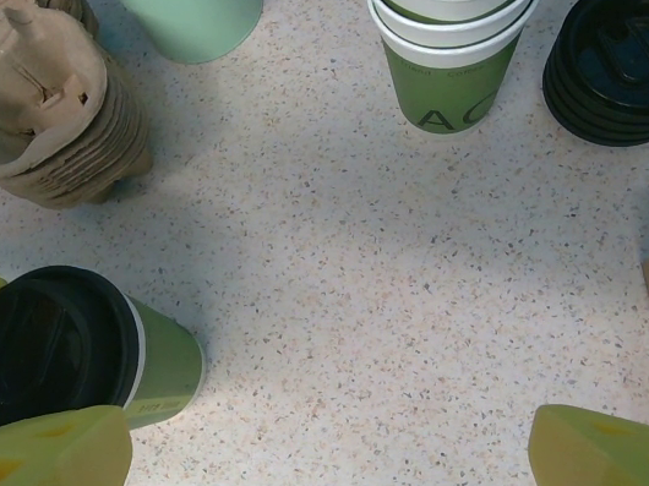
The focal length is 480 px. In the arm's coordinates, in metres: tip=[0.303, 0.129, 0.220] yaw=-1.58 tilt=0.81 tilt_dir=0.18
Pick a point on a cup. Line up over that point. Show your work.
Cup: at (56, 350)
Going straight down, the gripper lands at: (393, 421)
Offset right in the image ≈ -0.135 m
Offset up in the image ≈ 0.029 m
Image right, in the arm's axes = (cos(yaw), sin(yaw)) = (cos(-1.58), sin(-1.58)) = (-0.009, -1.000)
Image up, in the arm's axes = (-sin(yaw), cos(yaw)) = (1.000, -0.009)
Move = offset right · image right + offset up · image up = -0.135 · (-0.009, -1.000) + 0.029 · (1.000, -0.009) = (0.030, 0.135) m
Goal = tip + move = (0.303, 0.129) + (0.030, 0.135) = (0.333, 0.264) m
Distance to move = √(0.030² + 0.135²) = 0.138 m
Lined up already (within 0.02 m)? 0.138 ≥ 0.02, so no
